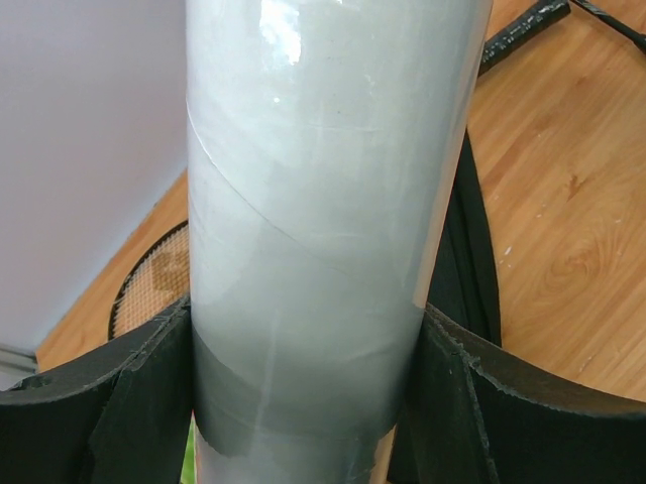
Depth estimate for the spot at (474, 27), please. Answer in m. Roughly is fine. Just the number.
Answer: 0.08
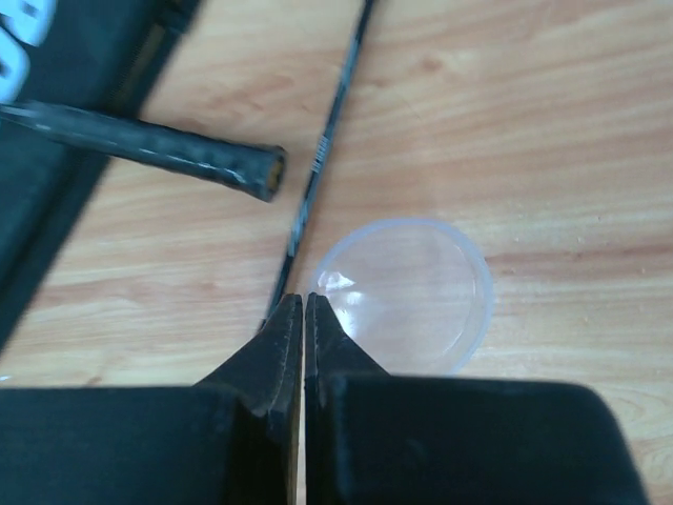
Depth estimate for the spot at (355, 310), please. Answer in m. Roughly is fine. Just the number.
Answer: 0.26
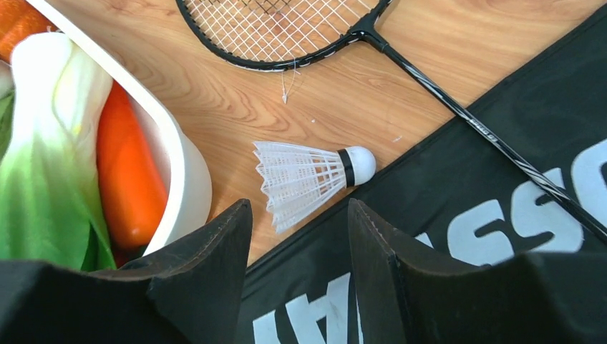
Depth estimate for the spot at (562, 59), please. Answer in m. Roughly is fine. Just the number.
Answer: 0.20
